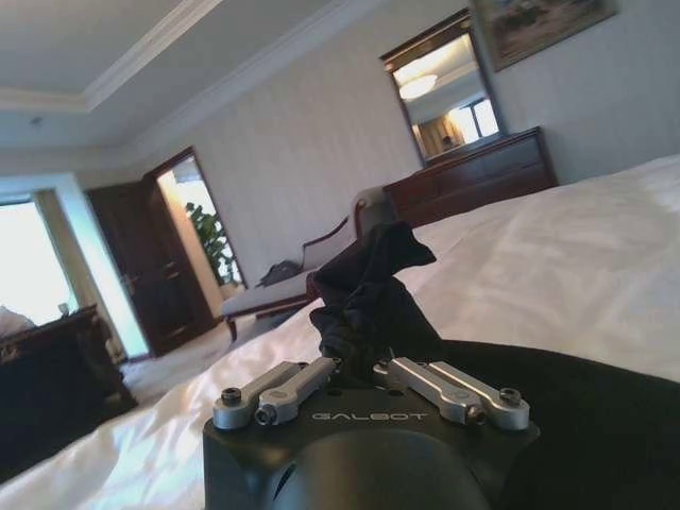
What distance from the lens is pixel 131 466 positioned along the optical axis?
466 mm

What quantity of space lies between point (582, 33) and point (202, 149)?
3.57 metres

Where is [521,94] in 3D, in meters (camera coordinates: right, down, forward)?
(1.373, -1.220, 3.062)

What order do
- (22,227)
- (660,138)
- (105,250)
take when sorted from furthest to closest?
(105,250), (22,227), (660,138)

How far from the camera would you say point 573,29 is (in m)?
2.83

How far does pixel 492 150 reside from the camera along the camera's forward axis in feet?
9.31

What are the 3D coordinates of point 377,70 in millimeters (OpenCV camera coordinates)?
(355, -1583, 3491)

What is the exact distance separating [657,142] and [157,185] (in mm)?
4830

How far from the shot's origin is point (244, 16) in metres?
3.14

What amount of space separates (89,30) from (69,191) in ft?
6.41

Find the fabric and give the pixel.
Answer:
[367, 308]

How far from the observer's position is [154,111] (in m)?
4.15

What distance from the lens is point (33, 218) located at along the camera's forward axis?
13.108ft

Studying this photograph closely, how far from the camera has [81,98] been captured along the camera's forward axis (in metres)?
3.58

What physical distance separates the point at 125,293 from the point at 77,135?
164.5cm

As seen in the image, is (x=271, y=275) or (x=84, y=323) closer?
(x=84, y=323)

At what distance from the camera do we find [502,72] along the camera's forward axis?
3084 mm

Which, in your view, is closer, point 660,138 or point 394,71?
point 660,138
